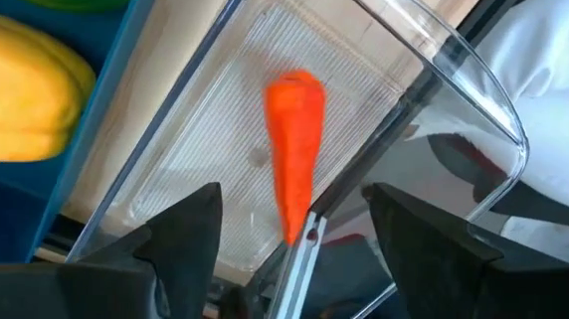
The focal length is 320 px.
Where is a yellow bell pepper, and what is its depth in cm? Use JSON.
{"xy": [19, 79], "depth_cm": 15.8}
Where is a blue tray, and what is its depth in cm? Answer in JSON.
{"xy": [6, 198], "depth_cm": 24.4}
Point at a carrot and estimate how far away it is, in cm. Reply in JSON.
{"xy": [295, 93], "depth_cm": 19.3}
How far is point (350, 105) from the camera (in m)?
0.247
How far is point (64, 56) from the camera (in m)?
0.185
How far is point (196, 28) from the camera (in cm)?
21.4
